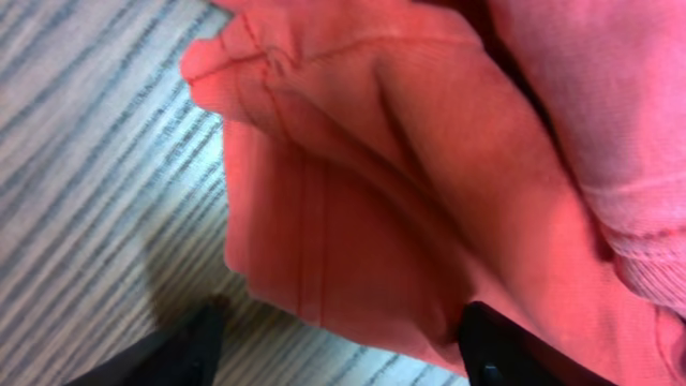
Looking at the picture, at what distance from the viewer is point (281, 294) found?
0.093 m

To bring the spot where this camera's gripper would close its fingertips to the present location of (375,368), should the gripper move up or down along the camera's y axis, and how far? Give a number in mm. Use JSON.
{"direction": "down", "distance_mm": 19}

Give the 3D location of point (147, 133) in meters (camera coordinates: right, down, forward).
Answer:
(-0.048, -0.015, 0.087)

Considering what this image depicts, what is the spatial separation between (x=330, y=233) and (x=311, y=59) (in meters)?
0.043

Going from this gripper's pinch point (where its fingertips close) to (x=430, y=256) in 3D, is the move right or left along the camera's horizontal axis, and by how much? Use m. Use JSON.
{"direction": "right", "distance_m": 0.024}

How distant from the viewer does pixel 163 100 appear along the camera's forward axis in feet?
0.282

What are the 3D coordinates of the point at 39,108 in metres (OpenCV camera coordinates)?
(-0.073, -0.020, 0.083)

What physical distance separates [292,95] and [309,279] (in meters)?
0.047

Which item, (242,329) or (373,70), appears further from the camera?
(242,329)

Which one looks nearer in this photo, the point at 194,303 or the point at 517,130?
the point at 517,130

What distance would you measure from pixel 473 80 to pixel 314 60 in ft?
0.116

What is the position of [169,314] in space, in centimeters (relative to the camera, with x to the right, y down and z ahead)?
(-4.7, 3.4, 9.6)

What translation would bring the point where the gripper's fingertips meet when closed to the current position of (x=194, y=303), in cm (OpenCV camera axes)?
(-4.0, -0.4, 0.1)

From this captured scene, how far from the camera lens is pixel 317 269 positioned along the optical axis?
92 millimetres

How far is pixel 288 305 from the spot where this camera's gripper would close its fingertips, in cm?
1.4

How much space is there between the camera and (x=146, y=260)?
9.3 centimetres

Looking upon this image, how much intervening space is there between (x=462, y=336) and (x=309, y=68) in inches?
3.15

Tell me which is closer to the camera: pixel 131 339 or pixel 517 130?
pixel 517 130

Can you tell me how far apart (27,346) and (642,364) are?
6.80 inches

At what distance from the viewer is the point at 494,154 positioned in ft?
0.248

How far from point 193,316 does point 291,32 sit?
0.070 metres

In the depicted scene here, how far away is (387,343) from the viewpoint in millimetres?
100

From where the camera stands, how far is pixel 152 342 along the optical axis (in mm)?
67

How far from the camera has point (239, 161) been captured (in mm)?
88

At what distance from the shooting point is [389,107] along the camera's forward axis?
0.256 feet
